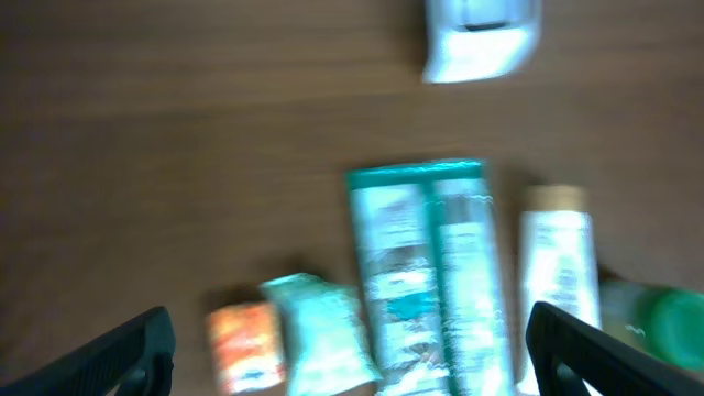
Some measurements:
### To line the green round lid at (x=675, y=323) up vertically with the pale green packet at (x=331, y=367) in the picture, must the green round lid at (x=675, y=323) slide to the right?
no

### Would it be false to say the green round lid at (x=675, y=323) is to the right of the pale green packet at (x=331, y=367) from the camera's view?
no

